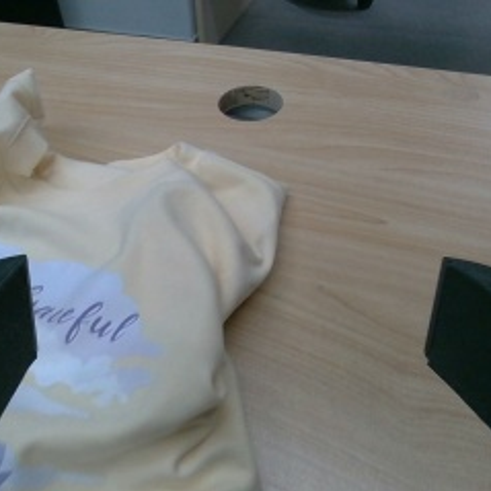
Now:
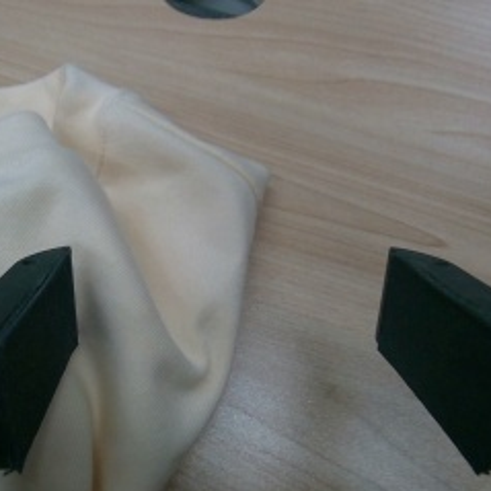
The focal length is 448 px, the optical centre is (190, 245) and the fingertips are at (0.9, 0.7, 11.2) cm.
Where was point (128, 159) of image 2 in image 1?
[216, 181]
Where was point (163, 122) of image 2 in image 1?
[231, 163]
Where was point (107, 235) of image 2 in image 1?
[214, 206]
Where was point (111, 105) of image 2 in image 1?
[204, 157]
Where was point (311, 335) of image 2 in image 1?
[311, 266]
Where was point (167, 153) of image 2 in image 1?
[235, 176]
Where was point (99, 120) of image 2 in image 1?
[199, 164]
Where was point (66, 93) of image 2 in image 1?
[181, 153]
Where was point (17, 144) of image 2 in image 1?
[164, 171]
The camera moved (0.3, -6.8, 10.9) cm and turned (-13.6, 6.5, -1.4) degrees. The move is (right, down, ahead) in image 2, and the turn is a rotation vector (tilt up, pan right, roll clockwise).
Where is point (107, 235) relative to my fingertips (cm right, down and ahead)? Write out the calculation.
Same point in image 1: (214, 206)
Lens distortion: small
With the camera's turn undone = (214, 206) rotated by (13.6, -6.5, 1.4) degrees = (165, 94)
Shift in y = 94 - 235 = -141 px
Pixels from centre = 94 - 245 = -151 px
Depth = (focal length × move down - pixels from centre × move ahead) / shift = (448 × (-6.8) - (-151) × 10.9) / (-141) = (-3046.4 - (-1645.9)) / (-141) = -1400.5 / (-141) = 9.9 cm
Right of the camera = (x - centre x) × depth / focal length = (107 - 190) × 9.9 / 448 = -1.8 cm
Down from the camera = (y - centre y) × depth / focal length = (235 - 245) × 9.9 / 448 = -0.2 cm
Offset = (right, down, depth) - fingertips = (-1.8, -0.2, 9.9) - (0.9, 0.7, 11.2) = (-2.7, -0.9, -1.3) cm
Would the fingertips close on that exact spot? maybe
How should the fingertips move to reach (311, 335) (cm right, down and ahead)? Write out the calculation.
Same point in image 1: (311, 266)
Lens distortion: small
With the camera's turn undone = (311, 266) rotated by (13.6, -6.5, 1.4) degrees = (260, 162)
Shift in y = 162 - 335 = -173 px
Pixels from centre = 162 - 245 = -83 px
Depth = (focal length × move down - pixels from centre × move ahead) / shift = (448 × (-6.8) - (-83) × 10.9) / (-173) = (-3046.4 - (-904.7)) / (-173) = -2141.7 / (-173) = 12.4 cm
Right of the camera = (x - centre x) × depth / focal length = (311 - 190) × 12.4 / 448 = 3.3 cm
Down from the camera = (y - centre y) × depth / focal length = (335 - 245) × 12.4 / 448 = 2.5 cm
Offset = (right, down, depth) - fingertips = (3.3, 2.5, 12.4) - (0.9, 0.7, 11.2) = (2.4, 1.8, 1.2) cm
Would the fingertips close on that exact spot? no
